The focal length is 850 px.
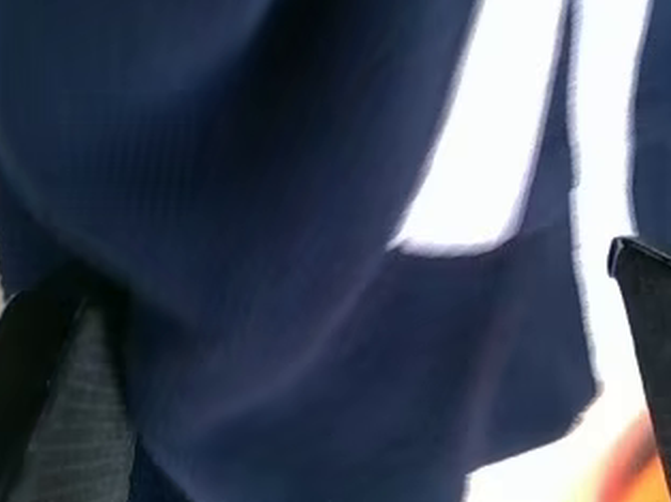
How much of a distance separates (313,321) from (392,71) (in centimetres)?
2.5

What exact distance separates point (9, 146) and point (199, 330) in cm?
2.5

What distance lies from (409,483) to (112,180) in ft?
0.193

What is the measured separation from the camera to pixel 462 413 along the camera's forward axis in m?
0.119

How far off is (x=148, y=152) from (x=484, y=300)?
0.208 feet

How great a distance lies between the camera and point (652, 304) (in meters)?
0.093

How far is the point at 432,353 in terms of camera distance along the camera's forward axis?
114 mm

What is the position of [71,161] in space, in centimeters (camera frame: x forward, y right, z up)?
(7.6, -2.4, 0.8)

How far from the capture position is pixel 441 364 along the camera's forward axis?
0.376ft

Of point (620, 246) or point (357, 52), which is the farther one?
point (620, 246)

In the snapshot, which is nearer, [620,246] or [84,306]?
[84,306]

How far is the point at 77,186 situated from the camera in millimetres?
78

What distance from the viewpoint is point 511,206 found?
0.124m

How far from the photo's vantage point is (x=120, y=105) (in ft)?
0.235

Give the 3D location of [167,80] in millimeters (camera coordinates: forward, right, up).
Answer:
(70, -14, 14)

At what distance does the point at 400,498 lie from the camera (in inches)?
4.34

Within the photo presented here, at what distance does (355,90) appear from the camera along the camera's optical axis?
74 mm

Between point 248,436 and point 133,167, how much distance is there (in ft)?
0.108

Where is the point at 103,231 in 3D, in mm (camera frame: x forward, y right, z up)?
(79, -22, 2)

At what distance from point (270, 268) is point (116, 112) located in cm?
2.0
